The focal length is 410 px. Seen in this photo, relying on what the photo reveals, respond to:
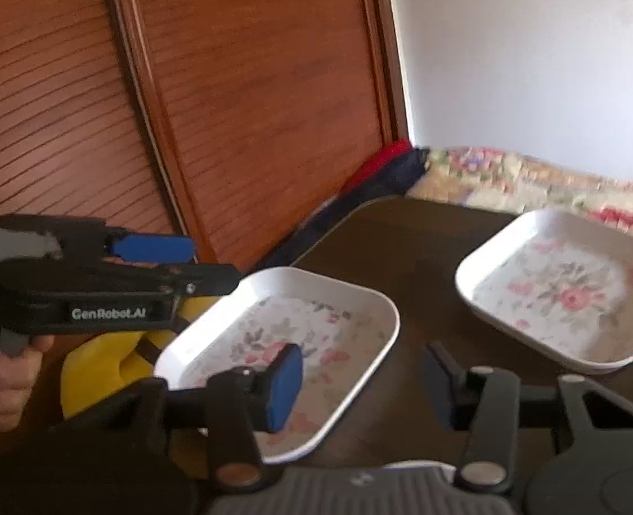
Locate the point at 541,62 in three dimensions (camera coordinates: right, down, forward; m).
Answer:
(0.955, -0.866, 1.475)

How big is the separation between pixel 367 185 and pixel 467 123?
1.147 metres

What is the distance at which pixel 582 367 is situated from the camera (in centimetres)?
18.7

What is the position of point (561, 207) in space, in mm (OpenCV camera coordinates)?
(639, -135, 950)

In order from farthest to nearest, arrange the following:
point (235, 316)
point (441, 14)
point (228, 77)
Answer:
point (441, 14) > point (228, 77) > point (235, 316)

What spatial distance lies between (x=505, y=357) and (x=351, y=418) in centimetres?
9.6

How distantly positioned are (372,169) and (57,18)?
2.766ft

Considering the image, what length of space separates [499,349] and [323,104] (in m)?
0.838

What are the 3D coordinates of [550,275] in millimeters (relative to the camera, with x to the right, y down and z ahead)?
(167, 13, 264)

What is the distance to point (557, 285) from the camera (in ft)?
0.833

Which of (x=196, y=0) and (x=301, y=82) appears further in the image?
(x=301, y=82)

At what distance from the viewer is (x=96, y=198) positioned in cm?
61.3

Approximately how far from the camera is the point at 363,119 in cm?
106.5

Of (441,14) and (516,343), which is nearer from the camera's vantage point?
(516,343)

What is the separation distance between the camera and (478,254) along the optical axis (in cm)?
27.3

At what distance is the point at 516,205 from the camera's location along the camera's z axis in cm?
98.0

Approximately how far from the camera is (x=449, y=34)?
1676mm

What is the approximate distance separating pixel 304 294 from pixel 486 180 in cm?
94.7

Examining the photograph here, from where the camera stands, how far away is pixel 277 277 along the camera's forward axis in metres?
0.323

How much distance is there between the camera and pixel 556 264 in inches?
10.65

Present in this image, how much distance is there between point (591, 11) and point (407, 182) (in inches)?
47.08

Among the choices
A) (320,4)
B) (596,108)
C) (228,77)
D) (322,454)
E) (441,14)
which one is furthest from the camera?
(441,14)

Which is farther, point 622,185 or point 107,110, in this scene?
point 622,185
